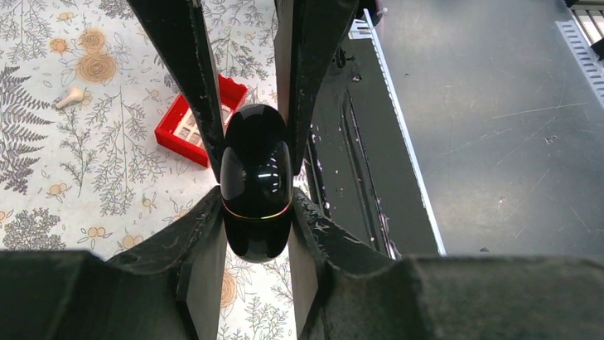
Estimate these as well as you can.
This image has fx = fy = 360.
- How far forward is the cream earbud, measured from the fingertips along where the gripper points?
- around 21.8 cm
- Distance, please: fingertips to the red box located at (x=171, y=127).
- around 27.2 cm
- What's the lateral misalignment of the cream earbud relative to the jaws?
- left by 20.5 cm
